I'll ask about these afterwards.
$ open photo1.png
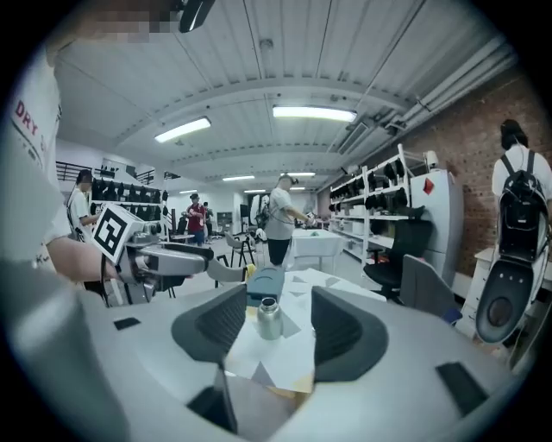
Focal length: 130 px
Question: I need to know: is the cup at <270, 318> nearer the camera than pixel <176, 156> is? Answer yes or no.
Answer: yes

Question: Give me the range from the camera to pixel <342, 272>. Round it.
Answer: 2.2 metres

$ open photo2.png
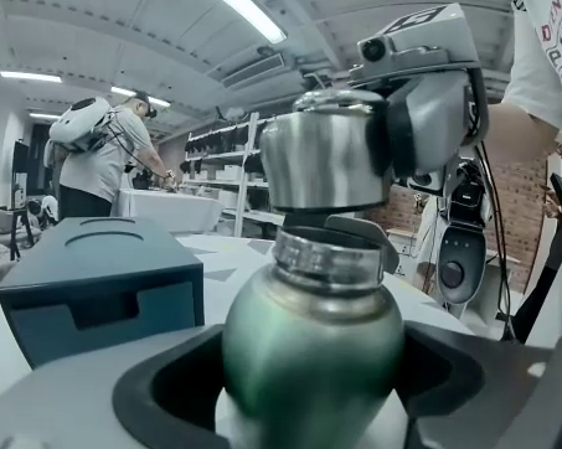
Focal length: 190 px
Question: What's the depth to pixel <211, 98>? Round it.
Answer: 3.7 metres

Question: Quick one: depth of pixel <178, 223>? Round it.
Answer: 1.2 metres

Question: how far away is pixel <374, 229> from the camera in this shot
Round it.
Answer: 0.8 metres

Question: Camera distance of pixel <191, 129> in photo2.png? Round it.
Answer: 4.8 metres

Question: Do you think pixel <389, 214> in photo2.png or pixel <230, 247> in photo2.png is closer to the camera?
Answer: pixel <230, 247> in photo2.png

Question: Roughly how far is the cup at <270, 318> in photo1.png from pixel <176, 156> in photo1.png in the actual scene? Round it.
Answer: 4.6 metres

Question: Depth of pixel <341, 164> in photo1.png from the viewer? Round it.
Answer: 4.2 metres

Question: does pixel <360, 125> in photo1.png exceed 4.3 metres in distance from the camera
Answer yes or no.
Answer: no

